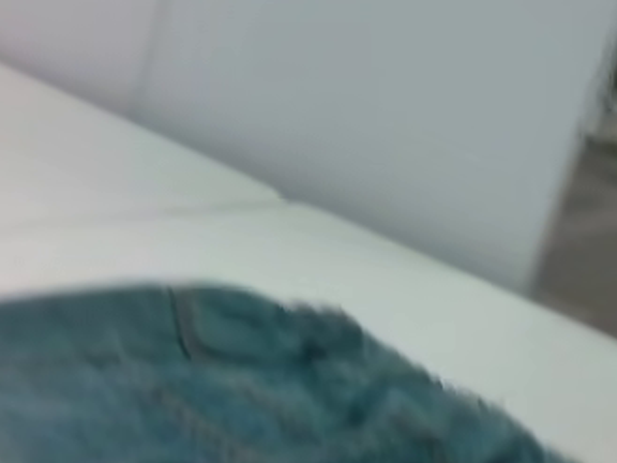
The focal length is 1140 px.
Question: For this image, determine the depth of the spot at pixel (436,340). In millimetres, please. A rough figure will do. Return JSON.
Answer: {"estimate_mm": 693}

Question: Is the spot at pixel (201,122) in front of the spot at pixel (214,373), as seen from the camera? Return JSON.
Answer: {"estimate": false}

Question: What's the distance to the spot at pixel (381,147) from the camera position (millimetres)? A rough figure will do. Return JSON.
Answer: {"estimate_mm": 942}

Question: What's the z-distance of the spot at pixel (233,304) from the camera (millimetres)? A rough figure will do. Return JSON.
Answer: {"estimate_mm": 552}

Question: How far away from the viewer does the spot at pixel (188,158) sit (millimetres)? A rough figure will do. Return JSON.
Answer: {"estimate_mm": 969}

